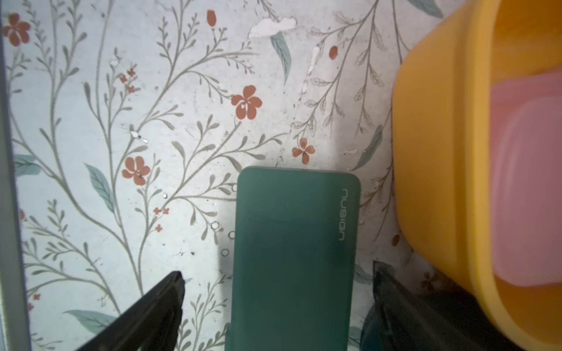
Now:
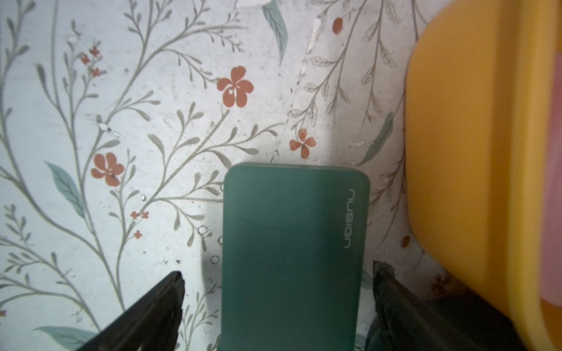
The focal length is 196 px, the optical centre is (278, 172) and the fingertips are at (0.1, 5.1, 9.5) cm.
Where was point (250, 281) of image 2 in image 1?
[257, 269]
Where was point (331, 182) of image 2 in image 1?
[327, 183]
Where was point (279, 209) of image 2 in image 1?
[283, 205]
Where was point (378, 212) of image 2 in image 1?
[370, 212]
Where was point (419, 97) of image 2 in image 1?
[403, 112]
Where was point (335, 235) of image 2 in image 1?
[331, 229]
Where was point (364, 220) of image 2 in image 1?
[355, 216]
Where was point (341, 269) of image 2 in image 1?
[337, 260]
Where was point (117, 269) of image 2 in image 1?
[139, 259]
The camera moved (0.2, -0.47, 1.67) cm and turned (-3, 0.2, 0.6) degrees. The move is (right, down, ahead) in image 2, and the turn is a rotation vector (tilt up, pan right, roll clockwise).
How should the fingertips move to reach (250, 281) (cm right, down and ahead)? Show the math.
Same point in image 1: (257, 269)
Lens distortion: small
Without the rotation = (257, 269) rotated by (3, -0.2, -0.6) degrees = (258, 257)
Shift in y = 257 - 281 = -24 px
Pixels from centre = 257 - 172 = 85 px
Depth = (focal length × move down - pixels from centre × move ahead) / shift = (196 × (-0.47) - 85 × 1.67) / (-24) = (-92.12 - 141.95) / (-24) = -234.07 / (-24) = 9.8 cm
Right of the camera ≈ -1.4 cm
Down from the camera ≈ 5.1 cm
From the fingertips = (right, down, depth) - fingertips = (-1.4, 5.1, 9.8) - (0.1, 5.1, 9.5) = (-1.5, 0.0, 0.3) cm
Is that point where the fingertips would close? yes
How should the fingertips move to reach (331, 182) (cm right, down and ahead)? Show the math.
Same point in image 1: (327, 183)
Lens distortion: small
Without the rotation = (327, 183) rotated by (3, -0.2, -0.6) degrees = (326, 172)
Shift in y = 172 - 182 = -10 px
Pixels from centre = 172 - 172 = 0 px
Depth = (focal length × move down - pixels from centre × move ahead) / shift = (196 × (-0.47) - 0 × 1.67) / (-10) = (-92.12 - 0) / (-10) = -92.12 / (-10) = 9.2 cm
Right of the camera = (x - centre x) × depth / focal length = (331 - 278) × 9.2 / 196 = 2.5 cm
Down from the camera = (y - centre y) × depth / focal length = (182 - 172) × 9.2 / 196 = 0.5 cm
From the fingertips = (right, down, depth) - fingertips = (2.5, 0.5, 9.2) - (0.1, 5.1, 9.5) = (2.4, -4.6, -0.3) cm
Is that point where the fingertips would close? no
